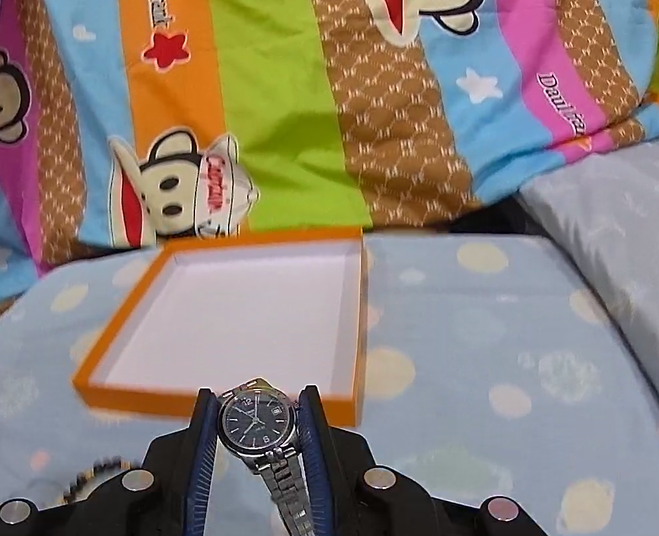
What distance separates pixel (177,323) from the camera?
The distance from the camera to pixel (177,323) is 34.7 cm.
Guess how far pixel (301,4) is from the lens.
The distance from the camera to pixel (301,4) is 50.0 cm.
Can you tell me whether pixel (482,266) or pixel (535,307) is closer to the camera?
Between pixel (535,307) and pixel (482,266), the nearer to the camera turns out to be pixel (535,307).
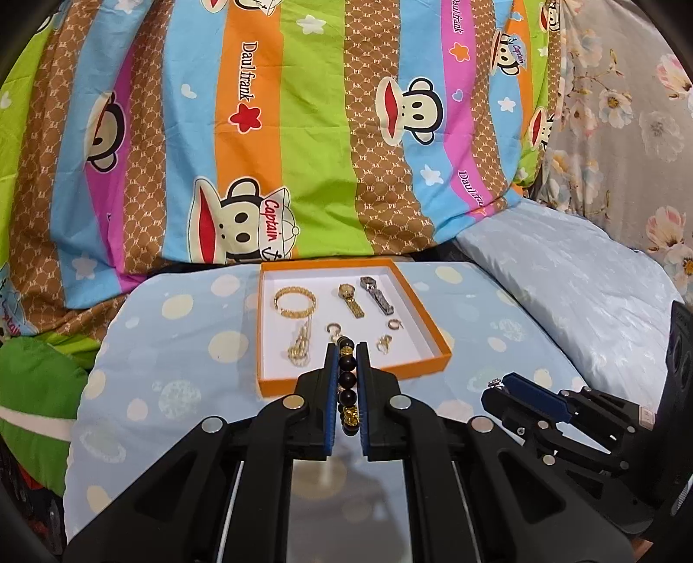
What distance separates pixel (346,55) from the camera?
The distance from the camera to pixel (346,55) is 45.3 cm.
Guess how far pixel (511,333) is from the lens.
The distance from the camera to pixel (511,333) is 34.6 cm.
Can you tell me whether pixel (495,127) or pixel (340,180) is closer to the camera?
Between pixel (340,180) and pixel (495,127), the nearer to the camera turns out to be pixel (340,180).
